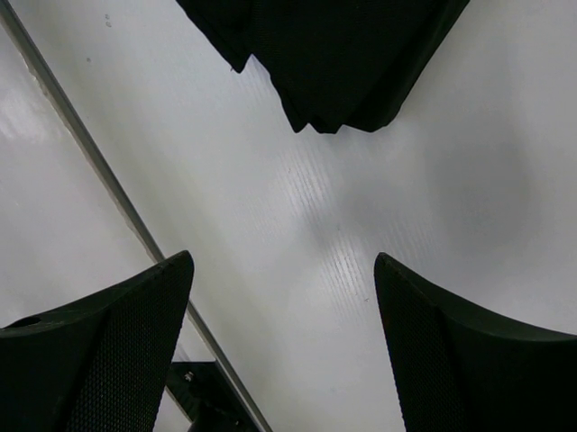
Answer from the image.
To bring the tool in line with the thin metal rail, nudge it left.
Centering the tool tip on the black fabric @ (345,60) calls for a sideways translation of 28 millimetres right.
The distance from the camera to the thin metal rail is 300 millimetres.
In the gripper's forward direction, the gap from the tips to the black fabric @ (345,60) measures 75 millimetres.
